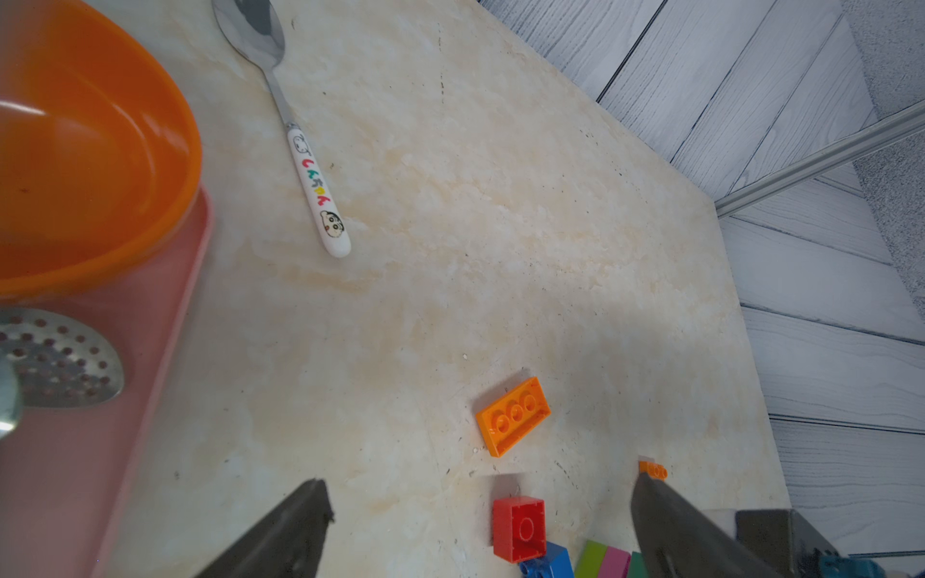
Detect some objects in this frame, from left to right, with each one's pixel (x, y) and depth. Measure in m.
spoon with white handle: [253, 28]; 0.206 m
small orange toy piece: [509, 419]; 0.245 m
red toy brick: [519, 525]; 0.215 m

